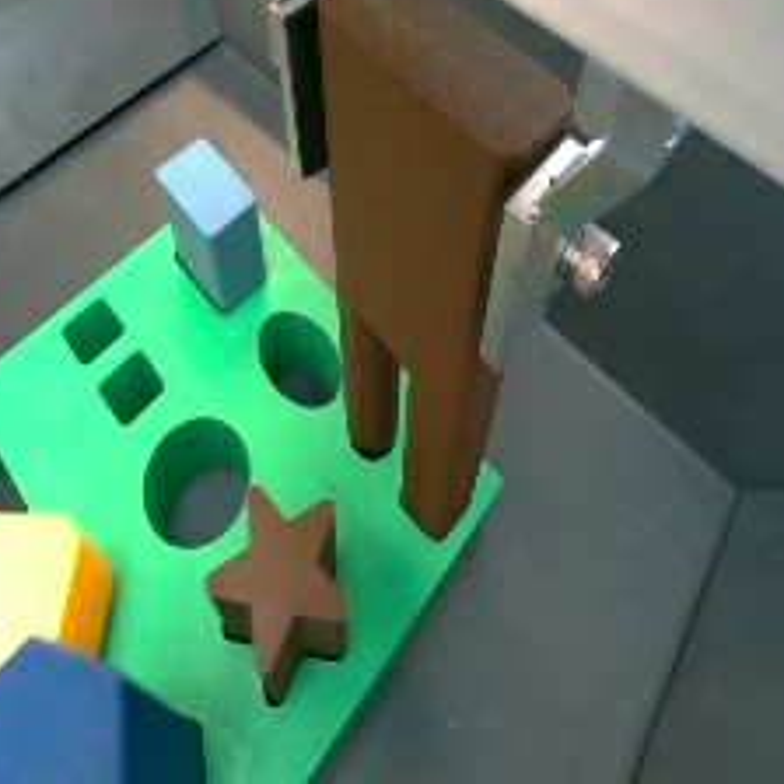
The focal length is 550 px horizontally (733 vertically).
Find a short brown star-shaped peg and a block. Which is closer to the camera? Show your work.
Short brown star-shaped peg: at (278, 596), depth ≈ 20.3 cm
Block: at (211, 211), depth ≈ 28.1 cm
Depths: 20.3 < 28.1
Closer: short brown star-shaped peg
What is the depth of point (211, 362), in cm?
30.2
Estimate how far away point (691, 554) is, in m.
0.325
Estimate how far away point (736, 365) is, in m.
0.313
